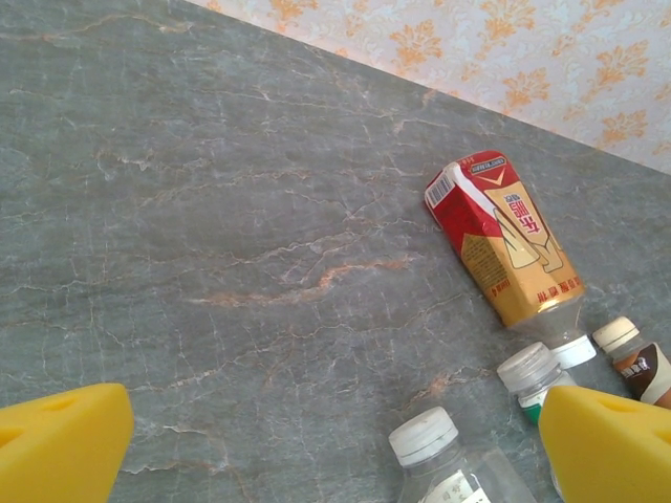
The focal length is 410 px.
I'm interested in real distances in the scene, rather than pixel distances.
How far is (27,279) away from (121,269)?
0.051m

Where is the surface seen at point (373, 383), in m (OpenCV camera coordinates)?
(0.030, 0.090, 0.285)

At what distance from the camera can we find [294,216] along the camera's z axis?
33.1 centimetres

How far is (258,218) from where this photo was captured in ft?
1.046

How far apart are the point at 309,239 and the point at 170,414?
0.156m

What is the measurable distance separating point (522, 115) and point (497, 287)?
0.288 metres

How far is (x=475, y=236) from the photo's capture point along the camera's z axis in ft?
1.080

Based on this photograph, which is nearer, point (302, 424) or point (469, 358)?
point (302, 424)

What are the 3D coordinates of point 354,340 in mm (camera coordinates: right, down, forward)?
(18, 63, 296)

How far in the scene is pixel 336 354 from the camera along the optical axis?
286mm

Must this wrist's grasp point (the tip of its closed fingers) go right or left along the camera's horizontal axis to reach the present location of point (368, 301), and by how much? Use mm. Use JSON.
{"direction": "right", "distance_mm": 28}

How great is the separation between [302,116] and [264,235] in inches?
5.45

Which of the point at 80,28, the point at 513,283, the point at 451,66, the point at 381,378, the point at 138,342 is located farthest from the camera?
the point at 451,66

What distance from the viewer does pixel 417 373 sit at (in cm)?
29.9

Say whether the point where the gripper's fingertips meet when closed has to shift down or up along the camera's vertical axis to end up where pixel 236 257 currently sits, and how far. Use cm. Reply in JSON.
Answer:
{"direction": "up", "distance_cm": 3.1}

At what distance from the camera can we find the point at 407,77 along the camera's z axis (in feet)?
1.561

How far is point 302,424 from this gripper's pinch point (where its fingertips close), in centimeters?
18.0

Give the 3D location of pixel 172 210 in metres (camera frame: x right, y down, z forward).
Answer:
(-0.115, -0.031, 0.299)

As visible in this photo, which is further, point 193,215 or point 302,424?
point 193,215

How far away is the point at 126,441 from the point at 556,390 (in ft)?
0.317

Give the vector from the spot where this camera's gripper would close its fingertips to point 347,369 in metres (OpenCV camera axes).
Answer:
(0.011, 0.046, 0.190)

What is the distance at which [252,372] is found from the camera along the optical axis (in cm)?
26.3

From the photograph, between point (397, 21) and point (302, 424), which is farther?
point (397, 21)

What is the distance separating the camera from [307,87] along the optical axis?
410 mm

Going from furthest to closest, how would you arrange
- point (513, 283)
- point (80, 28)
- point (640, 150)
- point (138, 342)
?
point (640, 150)
point (80, 28)
point (513, 283)
point (138, 342)

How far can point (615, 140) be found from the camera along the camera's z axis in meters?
0.524

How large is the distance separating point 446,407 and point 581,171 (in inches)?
14.38
